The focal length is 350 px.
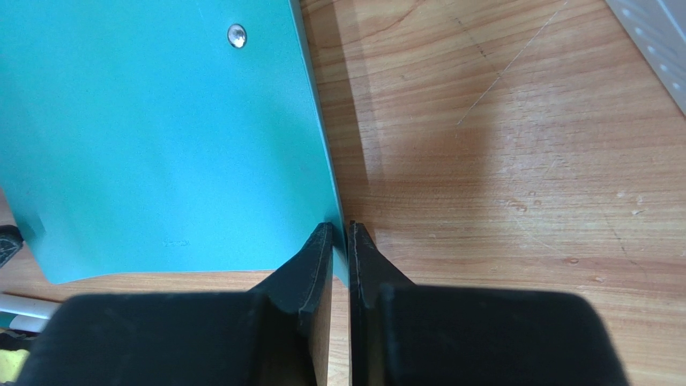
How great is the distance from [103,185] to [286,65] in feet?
0.47

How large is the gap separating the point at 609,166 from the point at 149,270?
24.4 cm

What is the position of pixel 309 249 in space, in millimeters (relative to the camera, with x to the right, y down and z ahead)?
(-9, 18, 109)

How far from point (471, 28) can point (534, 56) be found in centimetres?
2.2

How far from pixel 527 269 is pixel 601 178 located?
0.144 ft

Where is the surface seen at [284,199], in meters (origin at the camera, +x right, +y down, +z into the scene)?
(-0.025, 0.003, 0.162)

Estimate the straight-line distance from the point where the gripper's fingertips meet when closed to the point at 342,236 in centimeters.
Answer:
0.8

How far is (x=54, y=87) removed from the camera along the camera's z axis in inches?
7.21

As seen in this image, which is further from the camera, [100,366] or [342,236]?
[342,236]

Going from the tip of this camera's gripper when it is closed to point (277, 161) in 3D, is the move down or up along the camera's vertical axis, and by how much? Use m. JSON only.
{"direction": "up", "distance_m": 0.031}

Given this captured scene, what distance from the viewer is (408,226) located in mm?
149

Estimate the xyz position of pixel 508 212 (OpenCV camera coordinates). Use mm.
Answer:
(66, 8, 133)

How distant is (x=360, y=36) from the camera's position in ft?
0.42

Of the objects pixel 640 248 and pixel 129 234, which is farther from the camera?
pixel 129 234

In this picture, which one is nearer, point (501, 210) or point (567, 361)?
point (567, 361)

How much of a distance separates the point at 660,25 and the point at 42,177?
308 mm

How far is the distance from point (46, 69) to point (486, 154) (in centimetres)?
22.1

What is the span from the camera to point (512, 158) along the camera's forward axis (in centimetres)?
12.6

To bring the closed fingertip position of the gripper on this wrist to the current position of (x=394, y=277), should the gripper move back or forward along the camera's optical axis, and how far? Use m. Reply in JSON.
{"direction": "back", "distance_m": 0.063}

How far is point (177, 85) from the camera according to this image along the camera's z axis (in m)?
0.16

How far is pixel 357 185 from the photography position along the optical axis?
15.0 centimetres

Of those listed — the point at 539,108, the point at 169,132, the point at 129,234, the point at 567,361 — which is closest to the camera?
the point at 567,361

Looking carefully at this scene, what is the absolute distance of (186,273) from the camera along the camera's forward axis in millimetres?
210

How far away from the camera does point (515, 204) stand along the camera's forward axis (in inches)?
5.17

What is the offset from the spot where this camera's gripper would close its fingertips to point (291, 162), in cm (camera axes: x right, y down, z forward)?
(-2.0, -3.0, 0.4)

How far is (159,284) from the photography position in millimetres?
222

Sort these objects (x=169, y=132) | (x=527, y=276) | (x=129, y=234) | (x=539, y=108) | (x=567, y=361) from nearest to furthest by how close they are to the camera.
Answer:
(x=567, y=361) → (x=539, y=108) → (x=527, y=276) → (x=169, y=132) → (x=129, y=234)
